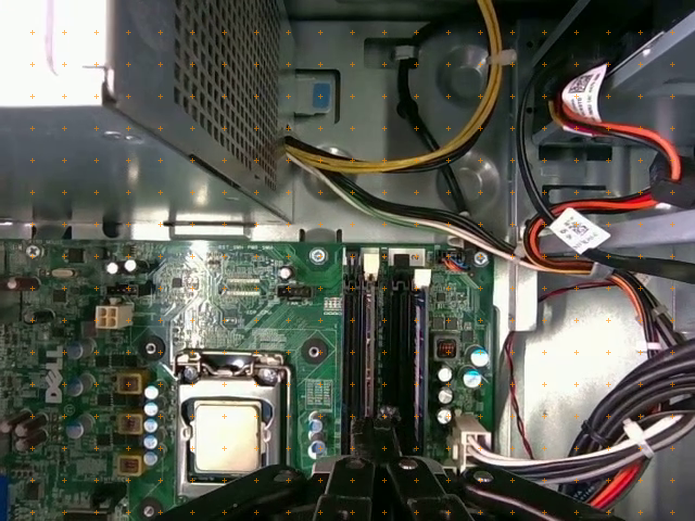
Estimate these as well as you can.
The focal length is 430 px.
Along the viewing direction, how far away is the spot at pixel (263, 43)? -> 14.0 cm
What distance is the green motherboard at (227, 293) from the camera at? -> 19.6 cm
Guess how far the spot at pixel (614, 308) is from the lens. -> 20.5 cm
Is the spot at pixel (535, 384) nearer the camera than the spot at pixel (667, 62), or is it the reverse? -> the spot at pixel (667, 62)
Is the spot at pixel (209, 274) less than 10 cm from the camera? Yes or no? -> no
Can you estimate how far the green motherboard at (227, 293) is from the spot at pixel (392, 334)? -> 7.7 cm
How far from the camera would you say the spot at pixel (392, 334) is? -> 18.4 cm
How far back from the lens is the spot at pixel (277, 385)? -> 19.1 cm
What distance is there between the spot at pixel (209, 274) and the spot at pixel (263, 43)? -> 10.2 cm
